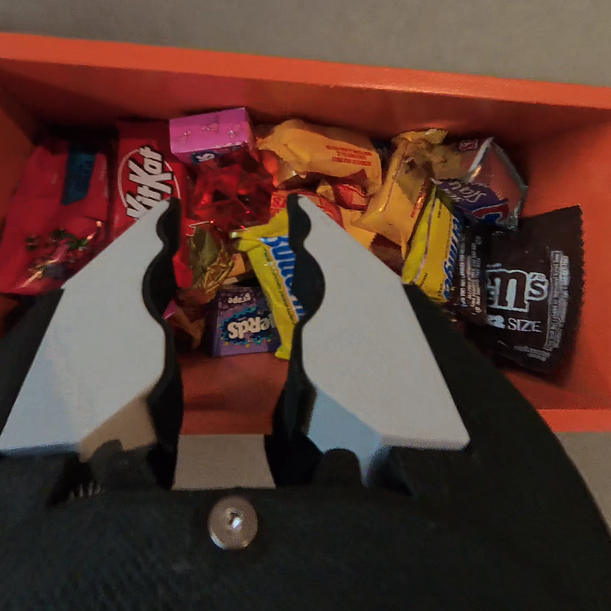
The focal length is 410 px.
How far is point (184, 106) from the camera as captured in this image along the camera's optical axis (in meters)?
0.148

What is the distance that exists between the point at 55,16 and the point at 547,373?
0.993 ft

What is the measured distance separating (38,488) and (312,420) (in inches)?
1.71

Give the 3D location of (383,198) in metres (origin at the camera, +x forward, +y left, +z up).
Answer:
(0.195, -0.035, 0.051)

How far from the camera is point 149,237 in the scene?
0.103 m

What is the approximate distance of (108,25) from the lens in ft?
0.624

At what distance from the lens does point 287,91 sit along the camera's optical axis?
135 mm

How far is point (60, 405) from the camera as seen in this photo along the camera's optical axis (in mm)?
66

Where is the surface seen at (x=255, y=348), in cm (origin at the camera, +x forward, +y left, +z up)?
(20.3, 2.6, -2.0)

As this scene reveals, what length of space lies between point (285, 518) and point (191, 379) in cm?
11.7

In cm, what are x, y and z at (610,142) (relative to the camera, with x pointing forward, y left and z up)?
(17.3, -11.7, 6.6)

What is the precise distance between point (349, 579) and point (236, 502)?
0.049 ft

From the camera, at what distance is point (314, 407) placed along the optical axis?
7.5 centimetres

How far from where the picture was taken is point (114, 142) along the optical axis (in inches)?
6.84

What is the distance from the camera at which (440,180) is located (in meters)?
0.184

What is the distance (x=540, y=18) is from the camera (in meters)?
0.257

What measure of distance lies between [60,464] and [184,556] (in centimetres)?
2.4

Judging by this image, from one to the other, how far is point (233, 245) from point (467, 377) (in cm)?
12.6
